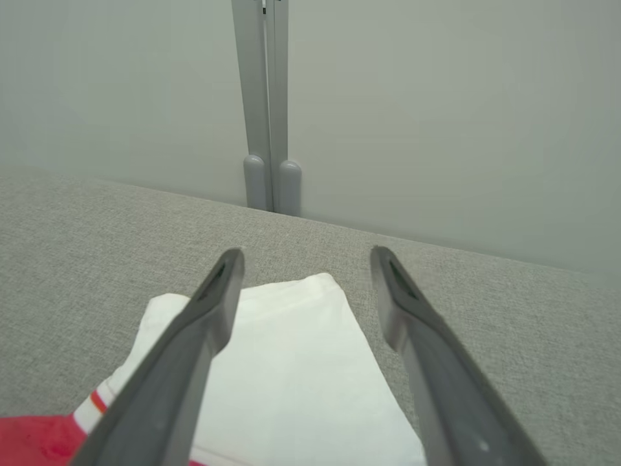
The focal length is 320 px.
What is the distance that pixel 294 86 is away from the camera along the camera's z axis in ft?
1.487

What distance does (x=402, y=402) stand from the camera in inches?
6.40

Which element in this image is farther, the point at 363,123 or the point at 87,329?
the point at 363,123

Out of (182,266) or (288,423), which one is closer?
(288,423)

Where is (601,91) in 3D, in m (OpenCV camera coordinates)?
(0.333, -0.162, 0.367)

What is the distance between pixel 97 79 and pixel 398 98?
496mm

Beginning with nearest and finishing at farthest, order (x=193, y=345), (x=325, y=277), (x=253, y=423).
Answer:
(x=193, y=345) → (x=253, y=423) → (x=325, y=277)

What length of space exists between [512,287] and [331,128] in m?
0.337

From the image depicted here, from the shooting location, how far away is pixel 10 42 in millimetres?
505

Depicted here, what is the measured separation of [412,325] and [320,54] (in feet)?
1.388

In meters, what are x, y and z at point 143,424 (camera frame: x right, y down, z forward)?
(-0.030, 0.034, 0.055)

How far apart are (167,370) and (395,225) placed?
536 mm

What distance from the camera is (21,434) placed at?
12.7 centimetres

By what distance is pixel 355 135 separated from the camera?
1.573 feet

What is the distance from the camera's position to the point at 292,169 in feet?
1.790

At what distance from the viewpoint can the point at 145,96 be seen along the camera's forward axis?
1.708 ft

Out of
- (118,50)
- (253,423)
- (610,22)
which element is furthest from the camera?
(118,50)

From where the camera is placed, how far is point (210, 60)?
1.493 ft

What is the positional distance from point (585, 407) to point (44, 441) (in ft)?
0.870

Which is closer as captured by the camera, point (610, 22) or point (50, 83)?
point (610, 22)

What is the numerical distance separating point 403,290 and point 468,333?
0.452ft

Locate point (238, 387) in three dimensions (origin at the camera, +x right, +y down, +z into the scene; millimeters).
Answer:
(-37, 78, 160)

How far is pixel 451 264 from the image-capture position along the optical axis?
0.801ft
